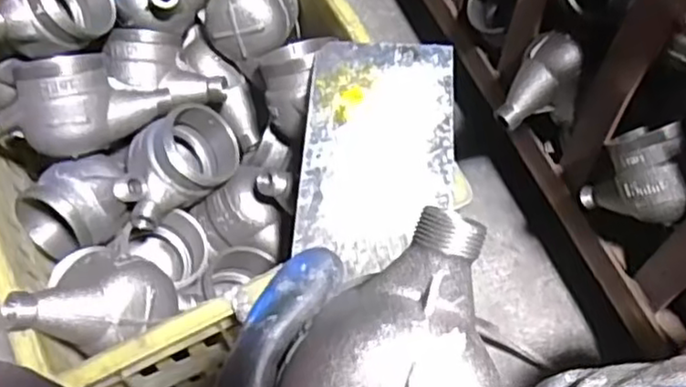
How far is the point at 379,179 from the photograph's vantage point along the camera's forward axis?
553mm

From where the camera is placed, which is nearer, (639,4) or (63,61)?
(639,4)

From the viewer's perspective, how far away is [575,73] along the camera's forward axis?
0.649 m

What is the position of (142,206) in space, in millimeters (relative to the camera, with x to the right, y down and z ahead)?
(-174, 11, 610)

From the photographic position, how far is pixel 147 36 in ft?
2.228

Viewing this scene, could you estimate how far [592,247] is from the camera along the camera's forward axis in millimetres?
728

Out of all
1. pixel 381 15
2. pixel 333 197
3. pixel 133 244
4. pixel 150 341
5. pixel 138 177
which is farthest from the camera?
pixel 381 15

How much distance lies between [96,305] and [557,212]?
0.493 metres

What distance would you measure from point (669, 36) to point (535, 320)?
39.9cm

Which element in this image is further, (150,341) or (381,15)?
(381,15)

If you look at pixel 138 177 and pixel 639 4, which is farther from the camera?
pixel 138 177

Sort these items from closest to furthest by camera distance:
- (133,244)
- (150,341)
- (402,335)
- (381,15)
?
(402,335) < (150,341) < (133,244) < (381,15)

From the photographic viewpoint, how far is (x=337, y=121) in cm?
57.6

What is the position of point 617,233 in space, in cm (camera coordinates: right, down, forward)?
(27.6, 4.0, 70.9)

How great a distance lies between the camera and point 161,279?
1.782 ft

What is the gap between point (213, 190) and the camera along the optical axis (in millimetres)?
647

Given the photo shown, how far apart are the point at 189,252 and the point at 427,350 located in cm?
48.4

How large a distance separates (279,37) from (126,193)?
212mm

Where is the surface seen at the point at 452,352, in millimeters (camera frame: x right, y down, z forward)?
(37, 54, 237)

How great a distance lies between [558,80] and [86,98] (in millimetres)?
423

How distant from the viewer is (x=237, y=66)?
702mm

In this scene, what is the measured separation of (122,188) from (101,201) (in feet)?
0.090

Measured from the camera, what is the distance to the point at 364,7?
1.049m
